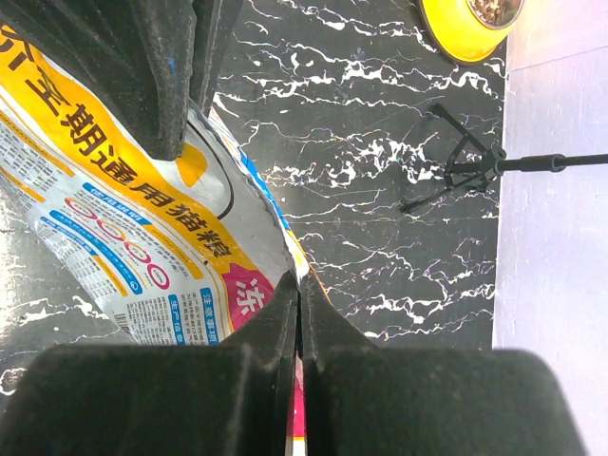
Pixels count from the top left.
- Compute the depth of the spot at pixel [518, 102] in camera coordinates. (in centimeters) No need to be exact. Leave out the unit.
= 61
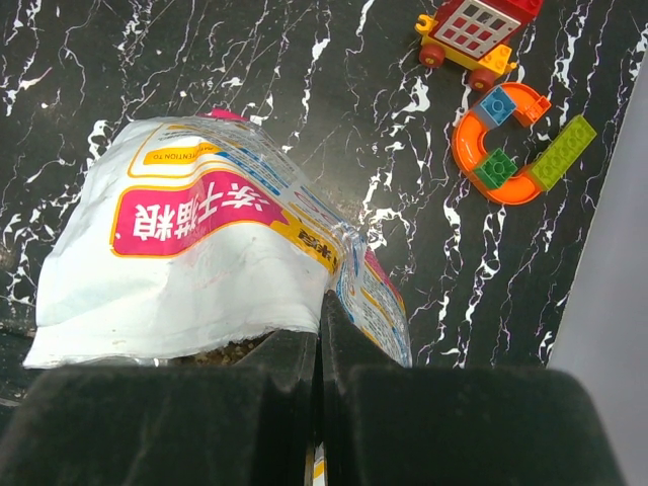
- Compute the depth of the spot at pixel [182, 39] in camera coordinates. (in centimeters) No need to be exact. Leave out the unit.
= 41
